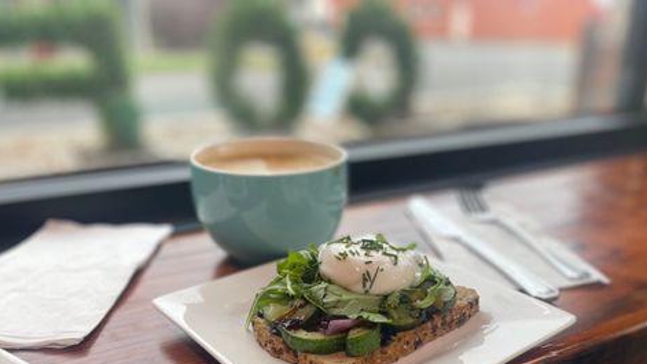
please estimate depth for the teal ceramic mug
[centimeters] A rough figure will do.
71 cm
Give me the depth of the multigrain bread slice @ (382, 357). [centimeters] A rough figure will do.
60 cm
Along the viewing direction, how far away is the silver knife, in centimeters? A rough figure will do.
77 cm
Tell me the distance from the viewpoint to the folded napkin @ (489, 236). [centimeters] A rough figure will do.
81 cm
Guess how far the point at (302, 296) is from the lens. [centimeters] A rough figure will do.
62 cm
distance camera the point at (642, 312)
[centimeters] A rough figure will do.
72 cm
